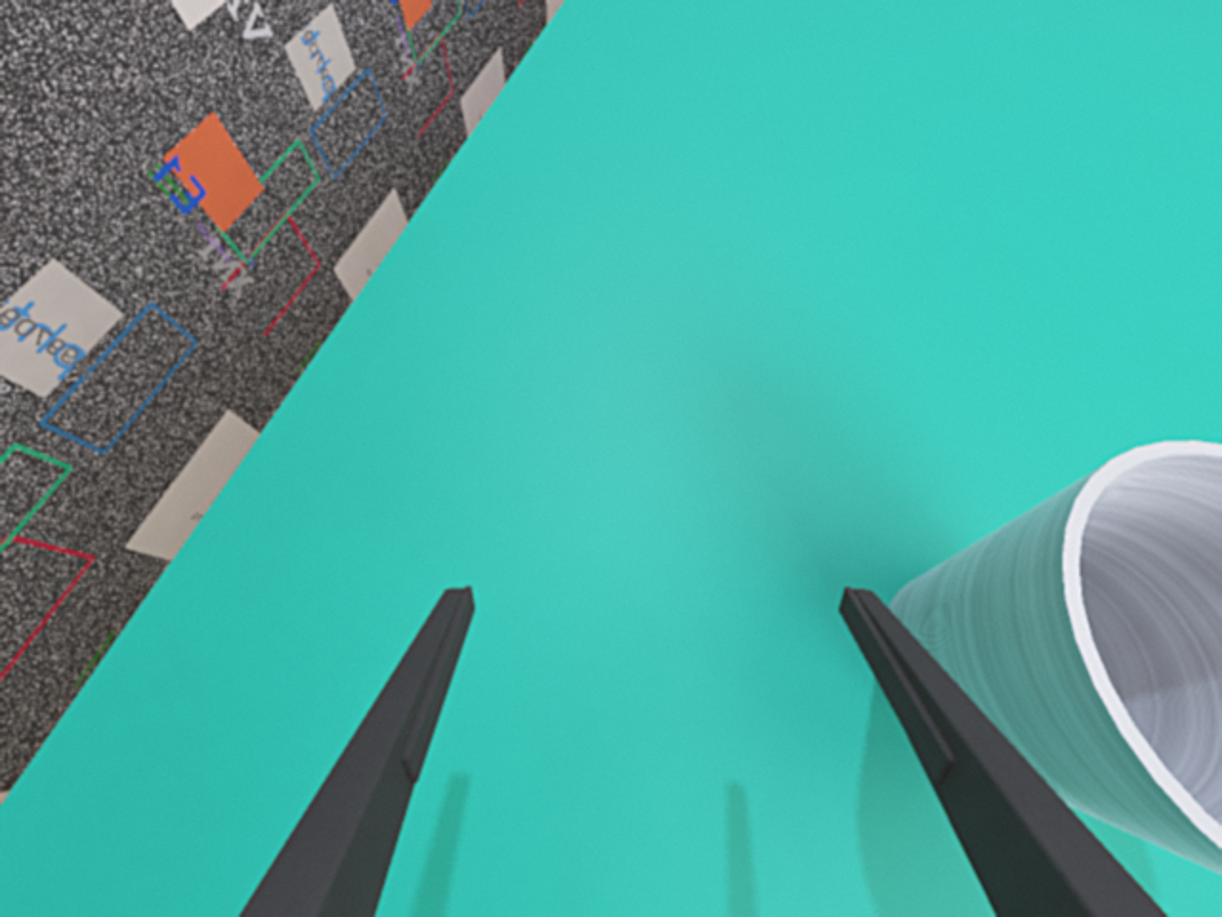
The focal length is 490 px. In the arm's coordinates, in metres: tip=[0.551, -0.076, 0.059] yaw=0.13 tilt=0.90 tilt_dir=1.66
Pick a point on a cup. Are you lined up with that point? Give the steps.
Cup: at (1138, 633)
Spot straight below the gripper: (626, 628)
Error right in the image ≈ 0.155 m
Error up in the image ≈ -0.003 m
Image right, in the arm's axes = (cos(yaw), sin(yaw)) = (cos(0.13), sin(0.13)) = (0.992, 0.130)
Image up, in the arm's axes = (-sin(yaw), cos(yaw)) = (-0.130, 0.992)
Move = error right × image right + error up × image up = 0.155 × (0.992, 0.130) + (-0.003) × (-0.130, 0.992) = (0.154, 0.017) m
New position = tip + move = (0.551, -0.076) + (0.154, 0.017) = (0.705, -0.059) m
Distance to move = √(0.154² + 0.017²) = 0.155 m
Lined up (within 0.02 m)? 0.155 ≥ 0.02, so no
